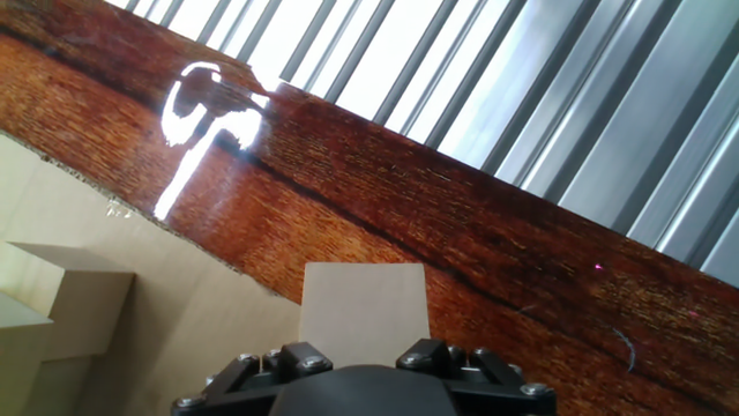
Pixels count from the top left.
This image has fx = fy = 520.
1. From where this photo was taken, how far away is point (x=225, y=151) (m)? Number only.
0.379
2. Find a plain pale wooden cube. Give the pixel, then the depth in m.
(x=364, y=314), 0.219 m
